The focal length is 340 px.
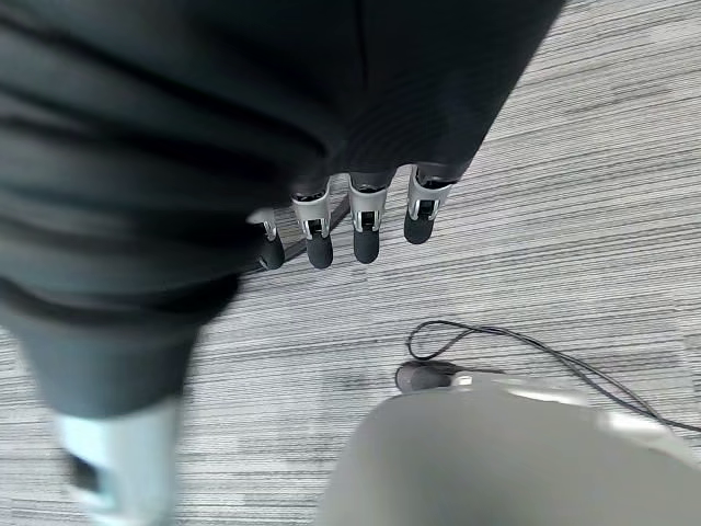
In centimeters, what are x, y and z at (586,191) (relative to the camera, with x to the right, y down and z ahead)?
(41.7, -14.7, 57.0)

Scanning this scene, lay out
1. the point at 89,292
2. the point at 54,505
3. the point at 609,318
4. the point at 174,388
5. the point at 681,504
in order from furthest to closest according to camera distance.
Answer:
the point at 54,505, the point at 609,318, the point at 681,504, the point at 174,388, the point at 89,292

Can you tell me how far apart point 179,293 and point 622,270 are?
687 millimetres

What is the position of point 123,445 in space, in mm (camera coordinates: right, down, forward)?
(-55, 44, 91)

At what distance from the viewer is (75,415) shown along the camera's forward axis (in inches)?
3.26

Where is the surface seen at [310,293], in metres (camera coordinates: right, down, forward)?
(-0.044, 0.025, 0.663)

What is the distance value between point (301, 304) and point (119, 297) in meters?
0.606

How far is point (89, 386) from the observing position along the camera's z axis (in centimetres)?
7.4

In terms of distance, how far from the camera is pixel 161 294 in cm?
6.7

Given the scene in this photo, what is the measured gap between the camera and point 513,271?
1.930 feet

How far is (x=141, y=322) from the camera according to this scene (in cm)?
6.7

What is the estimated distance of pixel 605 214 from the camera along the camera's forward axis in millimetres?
561

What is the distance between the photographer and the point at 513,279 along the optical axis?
58.8 centimetres

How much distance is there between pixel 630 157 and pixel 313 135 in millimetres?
711

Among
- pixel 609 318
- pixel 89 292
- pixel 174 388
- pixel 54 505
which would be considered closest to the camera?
pixel 89 292

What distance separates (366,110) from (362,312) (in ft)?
1.892

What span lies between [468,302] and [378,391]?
22.4 cm

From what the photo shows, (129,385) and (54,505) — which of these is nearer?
(129,385)

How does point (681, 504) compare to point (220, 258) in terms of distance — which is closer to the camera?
point (220, 258)

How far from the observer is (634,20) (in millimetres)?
571

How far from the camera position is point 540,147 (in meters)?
0.593

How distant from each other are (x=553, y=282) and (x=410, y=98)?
617 millimetres

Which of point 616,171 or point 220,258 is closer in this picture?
point 220,258
